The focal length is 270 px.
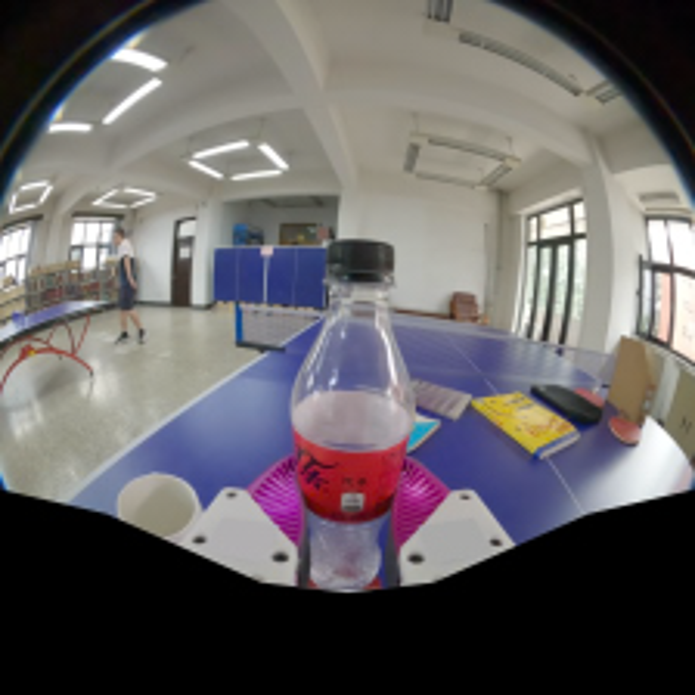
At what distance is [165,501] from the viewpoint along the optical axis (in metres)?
0.20

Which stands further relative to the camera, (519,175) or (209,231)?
(209,231)

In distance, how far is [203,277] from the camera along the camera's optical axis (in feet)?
20.06

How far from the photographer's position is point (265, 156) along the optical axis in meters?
4.47

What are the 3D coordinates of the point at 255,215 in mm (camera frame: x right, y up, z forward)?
(-2974, 4241, 7703)

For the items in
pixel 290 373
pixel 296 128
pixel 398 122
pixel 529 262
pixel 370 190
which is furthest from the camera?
pixel 370 190

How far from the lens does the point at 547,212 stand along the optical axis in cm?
365.6

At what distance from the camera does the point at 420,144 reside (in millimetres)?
3032

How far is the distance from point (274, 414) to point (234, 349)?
3263mm

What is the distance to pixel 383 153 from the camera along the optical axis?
4.27 meters

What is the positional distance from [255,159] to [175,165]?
6.188 ft

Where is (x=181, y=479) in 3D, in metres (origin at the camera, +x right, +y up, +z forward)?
(-0.241, -0.192, 0.301)

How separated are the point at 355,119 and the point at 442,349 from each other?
13.096 feet

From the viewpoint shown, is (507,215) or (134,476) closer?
(134,476)

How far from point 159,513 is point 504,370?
109.6 centimetres

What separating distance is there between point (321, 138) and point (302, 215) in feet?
16.53

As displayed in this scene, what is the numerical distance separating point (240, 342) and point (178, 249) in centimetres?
740.6

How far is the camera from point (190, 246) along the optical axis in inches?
244.15

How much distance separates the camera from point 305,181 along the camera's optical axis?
5474 mm

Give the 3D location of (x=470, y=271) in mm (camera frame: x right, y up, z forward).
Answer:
(2820, 1737, 5661)

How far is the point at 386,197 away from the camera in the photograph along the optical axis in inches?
214.42

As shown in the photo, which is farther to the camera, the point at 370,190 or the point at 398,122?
the point at 370,190

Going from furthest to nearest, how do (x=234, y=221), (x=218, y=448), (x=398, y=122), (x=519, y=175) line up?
(x=234, y=221), (x=519, y=175), (x=398, y=122), (x=218, y=448)
